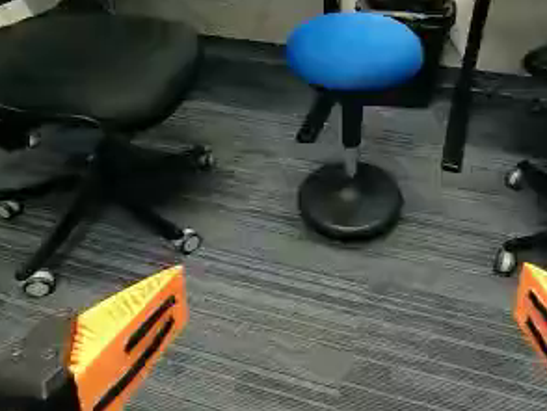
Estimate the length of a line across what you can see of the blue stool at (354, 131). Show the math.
Real size ≈ 59.8 cm
Endpoints: (354, 13), (354, 238)
Size in pixels = 238 - 13 = 225 px
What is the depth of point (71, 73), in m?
0.959
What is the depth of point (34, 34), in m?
1.079
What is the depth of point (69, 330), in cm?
12.6
